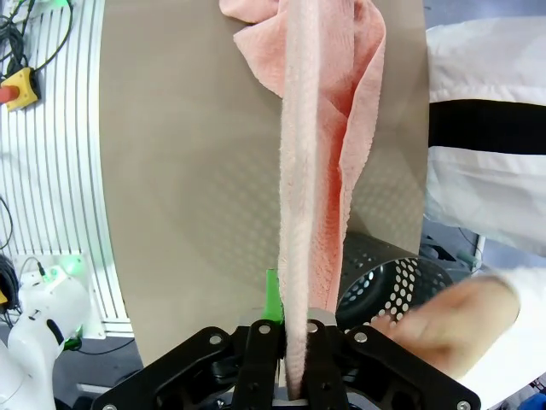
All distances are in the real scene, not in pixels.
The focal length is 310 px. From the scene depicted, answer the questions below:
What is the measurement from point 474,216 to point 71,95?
85.1 cm

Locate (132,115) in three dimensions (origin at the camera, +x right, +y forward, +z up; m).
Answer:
(-0.231, 0.449, 0.154)

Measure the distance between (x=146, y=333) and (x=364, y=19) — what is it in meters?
0.710

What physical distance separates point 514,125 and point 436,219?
0.288m

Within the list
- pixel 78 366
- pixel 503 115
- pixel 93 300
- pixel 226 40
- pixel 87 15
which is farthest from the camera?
pixel 78 366

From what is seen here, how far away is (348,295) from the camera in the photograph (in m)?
0.592

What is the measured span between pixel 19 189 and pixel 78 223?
19.2 cm

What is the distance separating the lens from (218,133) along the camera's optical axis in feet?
1.571

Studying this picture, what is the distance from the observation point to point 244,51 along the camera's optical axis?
413 millimetres

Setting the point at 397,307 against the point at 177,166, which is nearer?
the point at 177,166

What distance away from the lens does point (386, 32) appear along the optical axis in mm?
473

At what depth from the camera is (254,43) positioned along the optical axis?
39.7cm

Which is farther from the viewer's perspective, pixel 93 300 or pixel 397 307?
pixel 93 300

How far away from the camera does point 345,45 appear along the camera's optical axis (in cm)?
42.0

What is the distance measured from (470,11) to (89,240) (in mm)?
2192

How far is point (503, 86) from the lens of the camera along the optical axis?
0.344 m

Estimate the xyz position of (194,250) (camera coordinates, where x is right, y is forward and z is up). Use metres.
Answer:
(-0.140, 0.520, -0.071)

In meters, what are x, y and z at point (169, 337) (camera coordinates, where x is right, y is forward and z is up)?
(-0.211, 0.556, -0.256)

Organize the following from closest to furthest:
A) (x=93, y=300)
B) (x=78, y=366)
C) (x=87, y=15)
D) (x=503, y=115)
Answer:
(x=503, y=115) → (x=87, y=15) → (x=93, y=300) → (x=78, y=366)

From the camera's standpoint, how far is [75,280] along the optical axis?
2.015 feet

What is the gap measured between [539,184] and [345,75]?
337mm

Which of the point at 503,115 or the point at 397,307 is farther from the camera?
the point at 397,307

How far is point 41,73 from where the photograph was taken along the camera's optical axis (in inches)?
19.98
